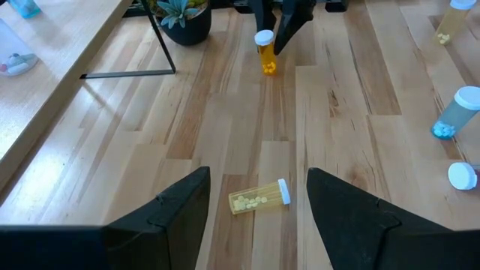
Homework: given the wrist camera view, must the robot's hand move up or down to point directly at the yellow-orange bottle seen at (264, 37)?
That's a move up.

what in-plane offset gets the end effector aligned with the pale yellowish bottle seen at (249, 199) in the wrist cam view
Measure in cm.
That's 0.2 cm to the left and 10.4 cm down.

Is the white cap seen at (462, 175) sitting left or right of the fingertips?
Hmm, right.

